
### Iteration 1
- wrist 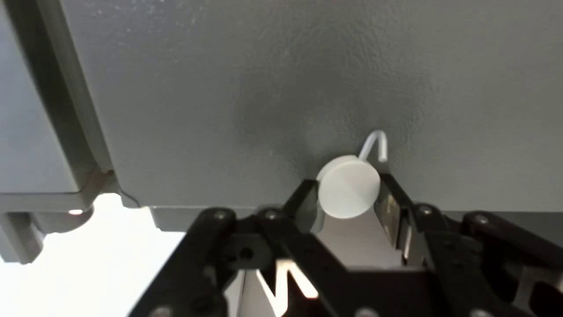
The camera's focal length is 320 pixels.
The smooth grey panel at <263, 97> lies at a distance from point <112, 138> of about 79 millimetres.

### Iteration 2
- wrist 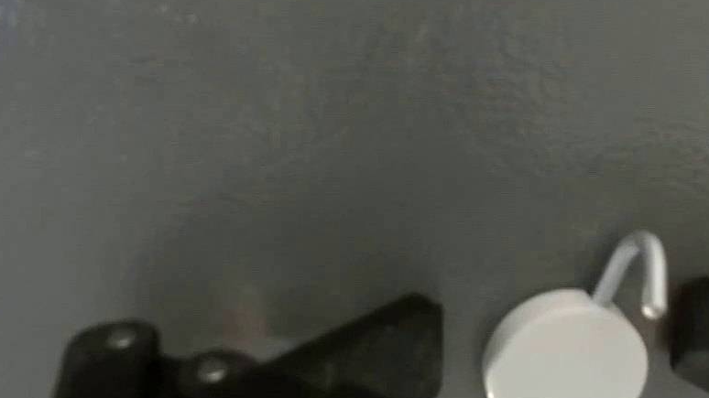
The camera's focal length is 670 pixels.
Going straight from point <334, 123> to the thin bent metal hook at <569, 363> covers 69 millimetres.
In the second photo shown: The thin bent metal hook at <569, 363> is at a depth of 135 millimetres.
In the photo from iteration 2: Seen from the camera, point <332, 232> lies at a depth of 128 millimetres.
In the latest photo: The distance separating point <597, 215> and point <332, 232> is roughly 52 millimetres.
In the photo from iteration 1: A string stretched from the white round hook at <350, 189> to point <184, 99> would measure 90 millimetres.
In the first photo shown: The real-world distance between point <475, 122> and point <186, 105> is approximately 134 millimetres.
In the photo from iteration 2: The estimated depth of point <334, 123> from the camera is 120 millimetres.
